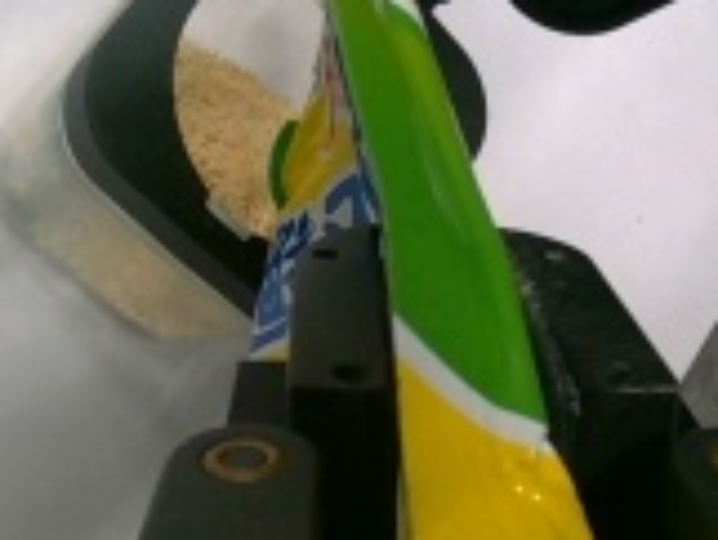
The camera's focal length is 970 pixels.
1. What is the depth value of the bag at pixel (466,502) (millimetres)? Digits only.
73
2. Using depth, how far is the container at pixel (131,234) from the bag at pixel (466,502) (millimetres)? Digits only.
130
3. Compared with point (359,515), is the container at pixel (131,234) closer to the camera? True or false?
false
4. In three-dimensional space, how far apart are point (586,46) and point (626,350) (millimetres)? Digits only.
281
5. How far away from the viewer does point (626,350) sit (millimetres)? Digits only.
88
6. What's the range from the camera to point (430,345) (millimetres)? Digits only.
80
7. Estimate how far from the lens point (202,109) is. Use millimetres. Digits only.
185
